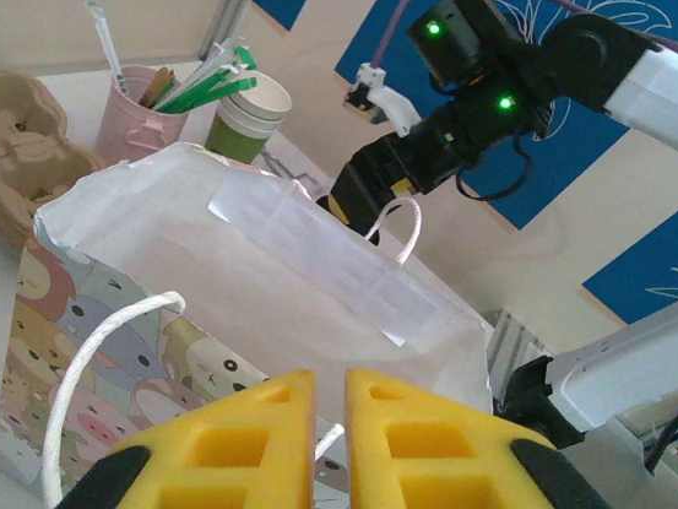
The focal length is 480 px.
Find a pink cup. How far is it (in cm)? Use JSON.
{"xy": [134, 131], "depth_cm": 53.4}
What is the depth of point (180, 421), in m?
0.070
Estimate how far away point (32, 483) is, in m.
0.332
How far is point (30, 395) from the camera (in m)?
0.260
